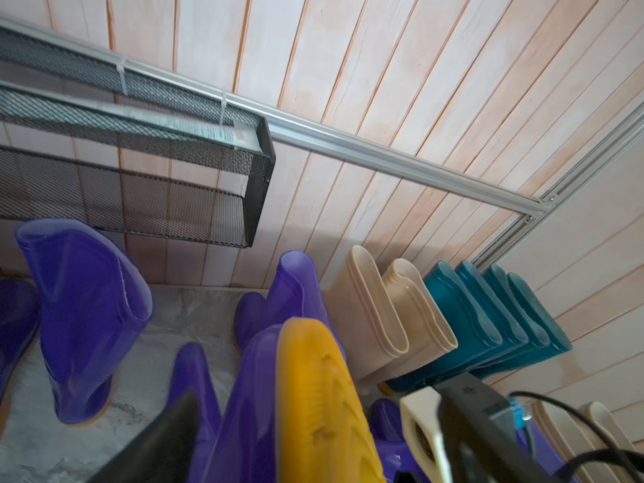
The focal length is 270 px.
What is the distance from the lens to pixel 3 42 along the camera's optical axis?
243 millimetres

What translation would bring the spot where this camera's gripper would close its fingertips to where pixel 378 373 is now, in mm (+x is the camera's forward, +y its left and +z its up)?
(340, -92, -148)

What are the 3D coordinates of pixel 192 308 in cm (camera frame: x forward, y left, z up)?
(53.5, 25.9, -12.6)

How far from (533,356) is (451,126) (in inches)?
17.11

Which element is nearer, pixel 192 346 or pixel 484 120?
pixel 192 346

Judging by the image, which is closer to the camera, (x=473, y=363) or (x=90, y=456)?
(x=90, y=456)

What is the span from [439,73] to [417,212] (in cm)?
27.5

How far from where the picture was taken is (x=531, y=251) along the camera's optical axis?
0.709 m

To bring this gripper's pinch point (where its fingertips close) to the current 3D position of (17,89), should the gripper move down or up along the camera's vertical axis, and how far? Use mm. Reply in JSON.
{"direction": "up", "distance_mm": 164}

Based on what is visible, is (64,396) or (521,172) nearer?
(64,396)

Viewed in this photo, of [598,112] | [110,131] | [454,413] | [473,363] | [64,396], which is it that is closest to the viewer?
[454,413]

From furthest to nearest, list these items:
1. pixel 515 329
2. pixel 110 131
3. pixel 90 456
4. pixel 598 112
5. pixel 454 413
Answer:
pixel 598 112 → pixel 515 329 → pixel 90 456 → pixel 110 131 → pixel 454 413

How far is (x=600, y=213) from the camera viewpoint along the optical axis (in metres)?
0.605

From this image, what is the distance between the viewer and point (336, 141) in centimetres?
42.7

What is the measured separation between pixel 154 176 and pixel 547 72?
653mm

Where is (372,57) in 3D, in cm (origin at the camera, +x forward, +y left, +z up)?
(39.1, -7.2, 24.5)

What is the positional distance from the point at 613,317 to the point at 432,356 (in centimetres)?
49.6

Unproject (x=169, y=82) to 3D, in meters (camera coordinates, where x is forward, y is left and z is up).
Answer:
(0.311, 0.175, 0.170)

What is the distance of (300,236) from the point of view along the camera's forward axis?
0.591 metres

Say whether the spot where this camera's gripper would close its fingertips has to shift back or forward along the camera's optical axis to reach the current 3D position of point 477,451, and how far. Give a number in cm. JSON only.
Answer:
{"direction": "back", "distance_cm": 2.3}

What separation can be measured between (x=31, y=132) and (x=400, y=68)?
505 millimetres

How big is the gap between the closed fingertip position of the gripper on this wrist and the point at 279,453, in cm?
2.1

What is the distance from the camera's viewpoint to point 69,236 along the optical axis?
26.9 centimetres

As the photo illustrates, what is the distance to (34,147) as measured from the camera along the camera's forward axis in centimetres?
35.1

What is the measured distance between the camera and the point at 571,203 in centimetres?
65.0

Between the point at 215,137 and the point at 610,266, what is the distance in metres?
0.804

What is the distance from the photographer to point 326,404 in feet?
0.330
